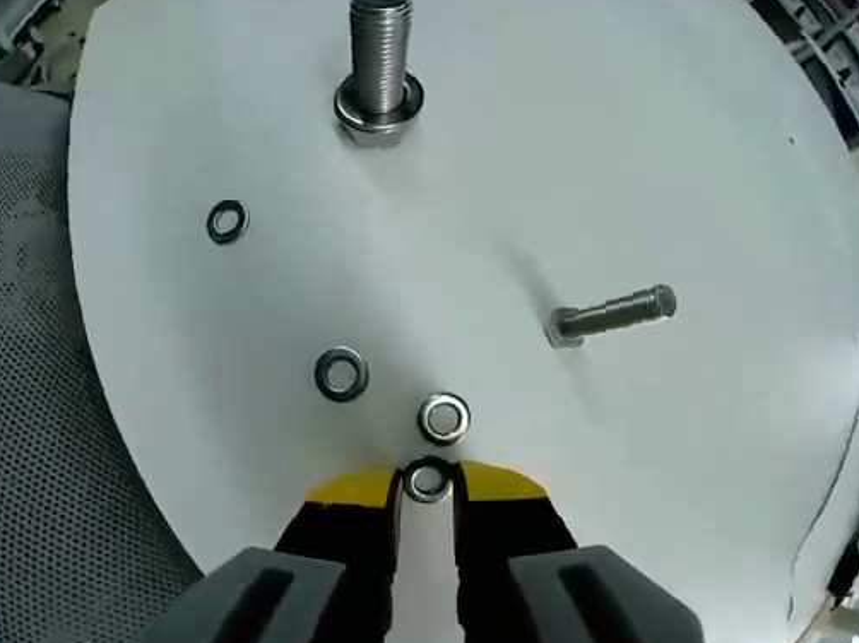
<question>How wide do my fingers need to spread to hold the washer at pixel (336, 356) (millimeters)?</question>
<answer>Somewhere near 19 millimeters.</answer>
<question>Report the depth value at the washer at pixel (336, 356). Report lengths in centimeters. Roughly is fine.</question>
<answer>Close to 13 centimeters.</answer>
